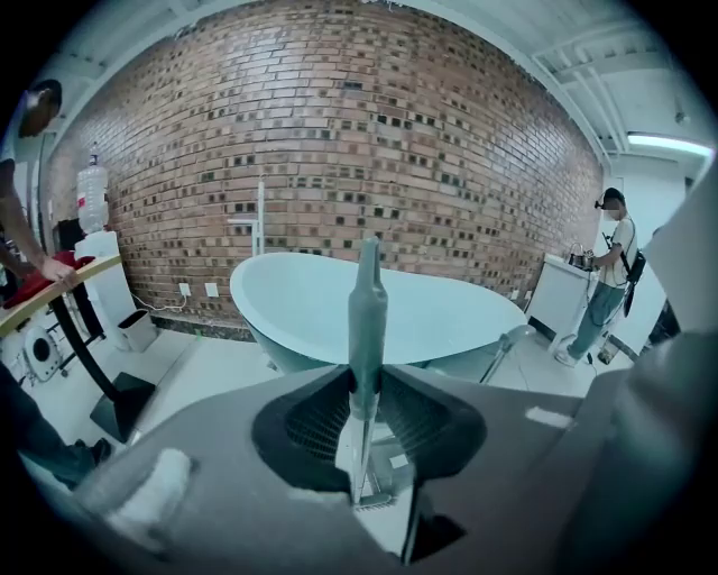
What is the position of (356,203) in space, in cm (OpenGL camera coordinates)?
(-3.5, 39.1, -80.9)

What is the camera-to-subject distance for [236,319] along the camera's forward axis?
37.72 inches

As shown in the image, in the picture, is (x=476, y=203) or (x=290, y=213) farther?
(x=476, y=203)

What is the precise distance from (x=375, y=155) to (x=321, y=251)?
559 mm

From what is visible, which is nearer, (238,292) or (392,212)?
(238,292)

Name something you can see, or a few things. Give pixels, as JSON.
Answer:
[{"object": "broom", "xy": [367, 315]}]

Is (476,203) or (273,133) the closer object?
(273,133)

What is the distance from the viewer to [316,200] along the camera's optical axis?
77.5cm

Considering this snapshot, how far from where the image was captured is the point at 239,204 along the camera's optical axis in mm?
715

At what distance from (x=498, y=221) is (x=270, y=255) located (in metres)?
1.372

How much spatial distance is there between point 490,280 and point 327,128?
56.79 inches

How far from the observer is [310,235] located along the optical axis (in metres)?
0.837

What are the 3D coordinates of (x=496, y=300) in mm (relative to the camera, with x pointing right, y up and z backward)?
(772, -109, -837)

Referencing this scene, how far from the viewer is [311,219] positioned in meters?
0.807

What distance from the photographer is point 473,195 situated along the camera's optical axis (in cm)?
86.4

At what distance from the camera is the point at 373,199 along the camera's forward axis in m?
0.811

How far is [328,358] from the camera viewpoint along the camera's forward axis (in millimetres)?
259

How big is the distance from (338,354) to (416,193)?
34.37 inches
